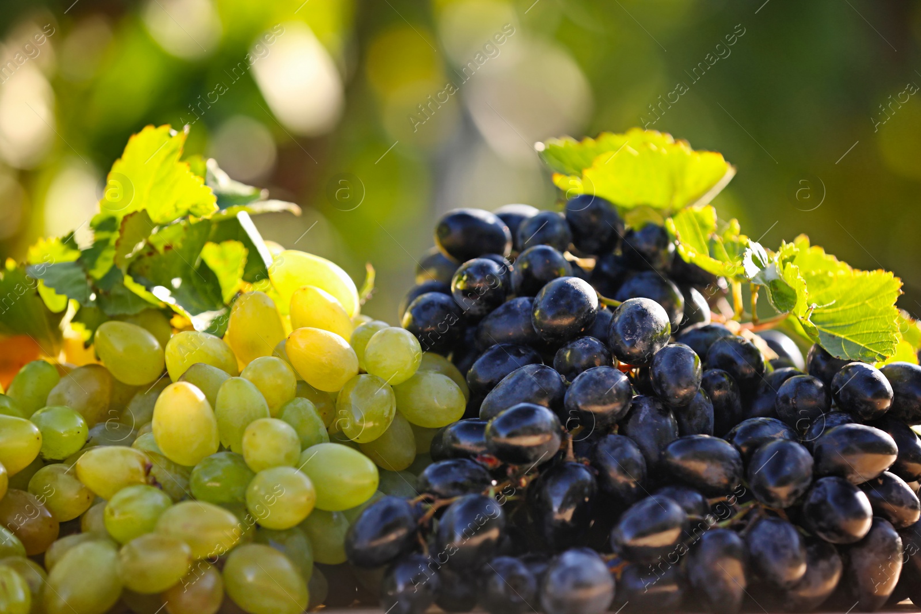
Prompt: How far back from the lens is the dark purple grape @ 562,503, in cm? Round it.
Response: 22

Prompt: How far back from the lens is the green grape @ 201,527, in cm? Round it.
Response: 21

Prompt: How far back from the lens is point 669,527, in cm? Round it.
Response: 21

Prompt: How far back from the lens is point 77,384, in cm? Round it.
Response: 27

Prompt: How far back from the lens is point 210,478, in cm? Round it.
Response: 23

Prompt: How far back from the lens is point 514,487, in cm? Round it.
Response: 23

